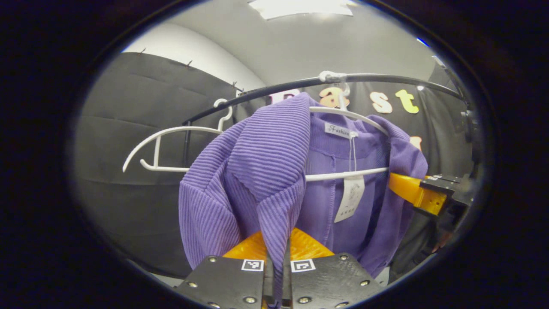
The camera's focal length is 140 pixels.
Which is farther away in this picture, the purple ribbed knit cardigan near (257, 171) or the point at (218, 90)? the point at (218, 90)
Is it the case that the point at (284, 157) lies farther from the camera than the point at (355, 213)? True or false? false
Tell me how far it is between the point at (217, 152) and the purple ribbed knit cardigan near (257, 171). 1.9 inches
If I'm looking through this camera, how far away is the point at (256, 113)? 5.5 inches
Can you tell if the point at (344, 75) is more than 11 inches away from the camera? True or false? false
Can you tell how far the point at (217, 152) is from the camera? 4.9 inches
